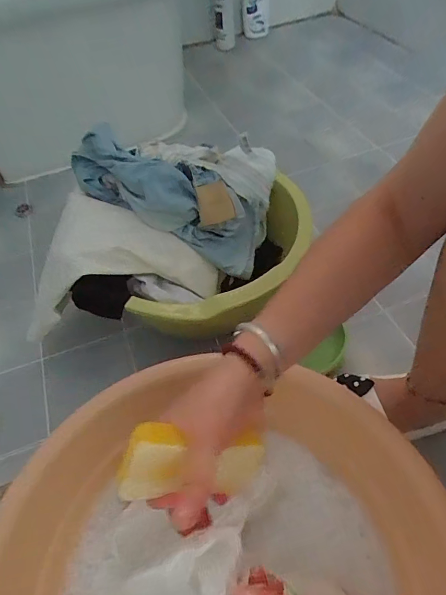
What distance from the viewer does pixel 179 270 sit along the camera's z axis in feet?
1.914

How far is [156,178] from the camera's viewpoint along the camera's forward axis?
55.5 cm

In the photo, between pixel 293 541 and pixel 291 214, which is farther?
pixel 291 214

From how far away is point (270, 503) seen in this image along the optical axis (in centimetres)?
45.4

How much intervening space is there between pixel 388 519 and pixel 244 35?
1.738 meters

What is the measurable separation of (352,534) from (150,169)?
1.764ft

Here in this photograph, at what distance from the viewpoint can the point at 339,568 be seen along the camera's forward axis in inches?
16.57

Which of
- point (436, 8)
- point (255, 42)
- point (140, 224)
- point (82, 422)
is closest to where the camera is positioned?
point (82, 422)

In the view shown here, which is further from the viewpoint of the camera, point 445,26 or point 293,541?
point 445,26

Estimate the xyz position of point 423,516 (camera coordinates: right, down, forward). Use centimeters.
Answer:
(23.1, 25.2, 44.0)

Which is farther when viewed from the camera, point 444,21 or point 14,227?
point 444,21

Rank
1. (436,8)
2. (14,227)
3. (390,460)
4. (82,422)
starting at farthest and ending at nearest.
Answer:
1. (436,8)
2. (14,227)
3. (390,460)
4. (82,422)

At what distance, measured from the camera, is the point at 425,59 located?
4.232 ft

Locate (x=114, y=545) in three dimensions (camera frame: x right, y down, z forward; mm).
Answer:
(-126, 287, 443)

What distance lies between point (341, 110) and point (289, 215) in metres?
0.709

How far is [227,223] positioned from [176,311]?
0.627ft

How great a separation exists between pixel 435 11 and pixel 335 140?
0.537 m

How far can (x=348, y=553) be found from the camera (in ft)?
1.407

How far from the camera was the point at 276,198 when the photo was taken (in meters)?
0.710

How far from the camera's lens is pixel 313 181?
99.8cm

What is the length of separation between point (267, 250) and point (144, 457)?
51.8 cm

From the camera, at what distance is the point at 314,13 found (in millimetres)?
1729

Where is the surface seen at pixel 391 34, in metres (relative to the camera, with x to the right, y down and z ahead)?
(0.562, -0.874, 1.270)
